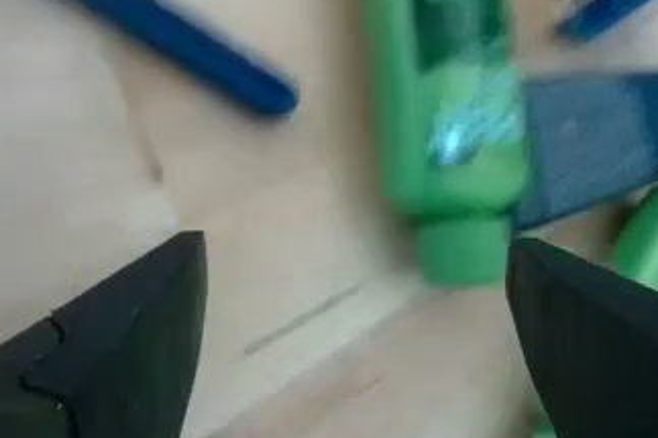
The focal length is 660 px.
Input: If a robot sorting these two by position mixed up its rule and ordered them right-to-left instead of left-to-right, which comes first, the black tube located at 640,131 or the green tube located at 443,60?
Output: the black tube
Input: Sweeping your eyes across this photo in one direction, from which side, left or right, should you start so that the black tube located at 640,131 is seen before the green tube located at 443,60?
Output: right
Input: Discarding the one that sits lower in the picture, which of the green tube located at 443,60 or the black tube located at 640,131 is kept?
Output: the green tube
